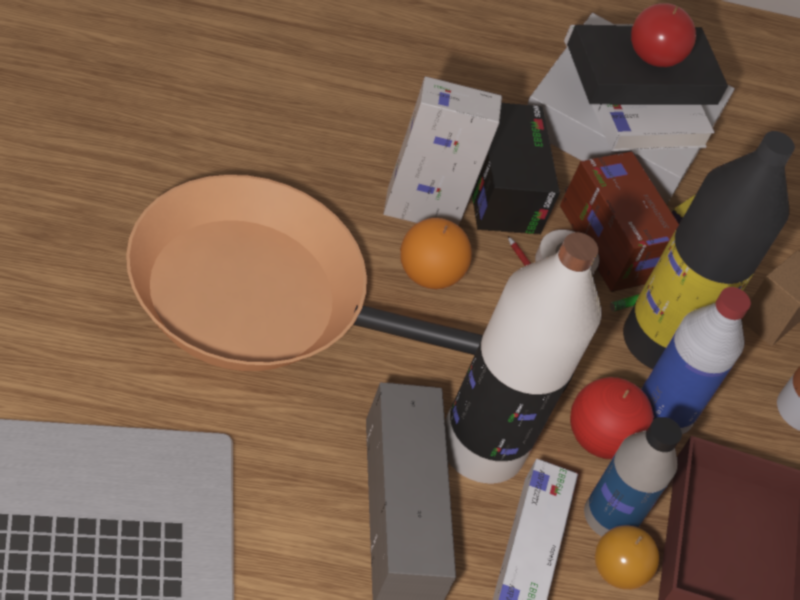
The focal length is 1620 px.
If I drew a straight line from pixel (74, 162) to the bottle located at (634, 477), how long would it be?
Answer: 0.67m
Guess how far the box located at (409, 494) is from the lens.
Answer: 1.46m
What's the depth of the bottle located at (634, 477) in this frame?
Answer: 1.48m
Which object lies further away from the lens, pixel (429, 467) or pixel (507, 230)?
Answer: pixel (507, 230)
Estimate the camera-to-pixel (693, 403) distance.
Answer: 1.61m
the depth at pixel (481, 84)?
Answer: 1.91m
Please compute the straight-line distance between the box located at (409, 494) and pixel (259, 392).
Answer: 0.20m
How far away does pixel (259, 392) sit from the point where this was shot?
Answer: 1.57m
